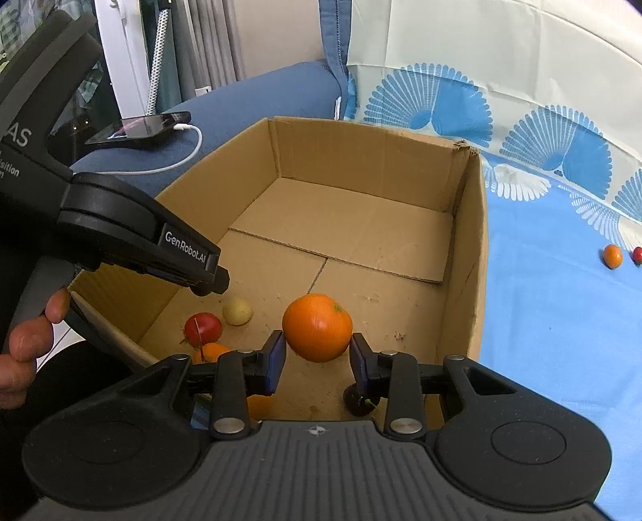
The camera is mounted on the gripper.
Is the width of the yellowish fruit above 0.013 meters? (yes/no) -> yes
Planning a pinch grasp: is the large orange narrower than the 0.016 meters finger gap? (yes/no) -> no
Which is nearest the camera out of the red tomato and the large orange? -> the large orange
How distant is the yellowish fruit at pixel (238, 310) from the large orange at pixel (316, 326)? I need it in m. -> 0.153 meters
